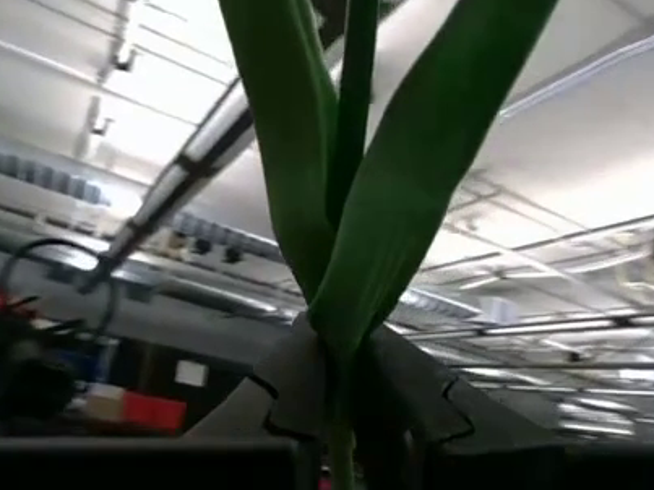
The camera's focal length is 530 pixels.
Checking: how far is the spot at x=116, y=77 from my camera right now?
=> ~3.12 m.
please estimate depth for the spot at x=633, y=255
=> ~4.17 m.
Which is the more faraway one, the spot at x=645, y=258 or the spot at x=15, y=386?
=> The spot at x=645, y=258.
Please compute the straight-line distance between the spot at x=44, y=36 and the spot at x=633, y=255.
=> ~4.34 m.
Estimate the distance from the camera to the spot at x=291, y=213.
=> ~0.09 m.
